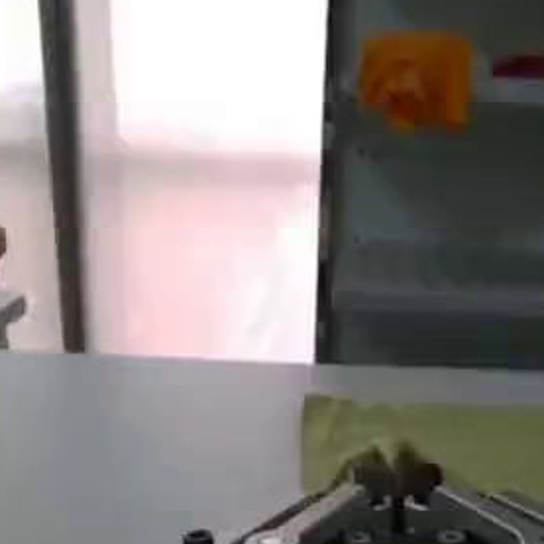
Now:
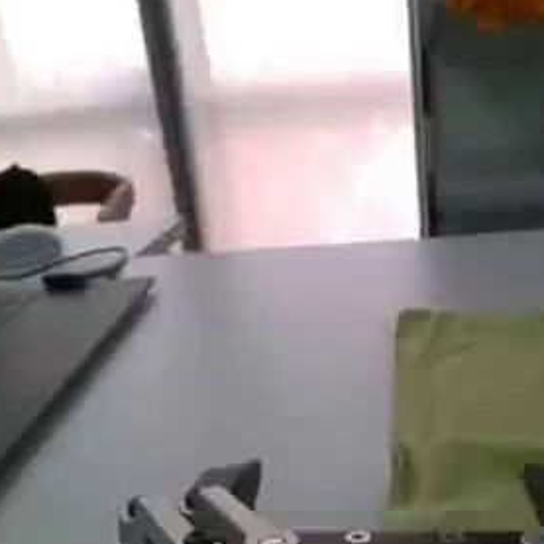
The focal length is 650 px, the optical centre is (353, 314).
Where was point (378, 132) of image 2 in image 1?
[284, 213]
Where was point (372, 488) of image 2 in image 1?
out of view
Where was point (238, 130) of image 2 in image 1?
[137, 187]
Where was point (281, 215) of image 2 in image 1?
[173, 283]
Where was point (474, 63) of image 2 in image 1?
[387, 157]
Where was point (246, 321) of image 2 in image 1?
[23, 474]
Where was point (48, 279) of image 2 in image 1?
out of view
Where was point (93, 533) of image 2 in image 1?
out of view
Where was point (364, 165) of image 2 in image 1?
[267, 243]
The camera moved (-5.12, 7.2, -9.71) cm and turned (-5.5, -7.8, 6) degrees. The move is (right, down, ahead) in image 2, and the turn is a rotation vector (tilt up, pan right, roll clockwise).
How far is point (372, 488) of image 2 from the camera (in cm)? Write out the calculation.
In image 1: out of view, so can't triangulate
Estimated depth: about 31.0 cm
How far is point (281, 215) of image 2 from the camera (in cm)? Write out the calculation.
In image 1: (173, 283)
Lens distortion: small
With the camera's turn undone = (173, 283) rotated by (5.5, 7.8, -6) degrees = (259, 236)
Shift in x = 259 - 281 = -22 px
Pixels from centre = 259 - 353 = -94 px
Depth = (focal length * move right - pixels from centre * move ahead) / shift = (650 * (-5.12) - (-94) * (-9.71)) / (-22) = (-3328 - 912.74) / (-22) = -4240.74 / (-22) = 192.8 cm
